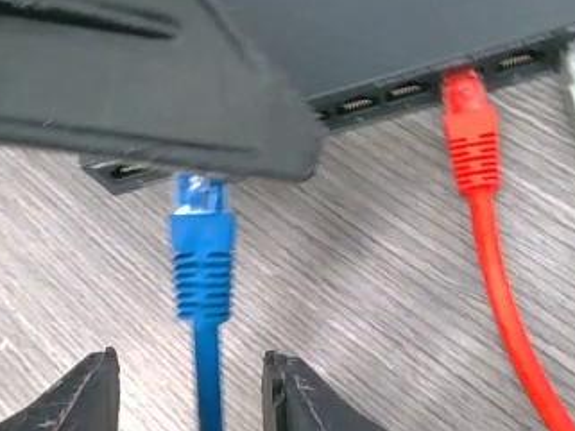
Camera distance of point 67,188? ~239 mm
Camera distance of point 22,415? ~100 mm
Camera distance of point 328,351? ~202 mm
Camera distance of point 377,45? ~204 mm
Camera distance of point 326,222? ~215 mm
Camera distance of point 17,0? ~112 mm
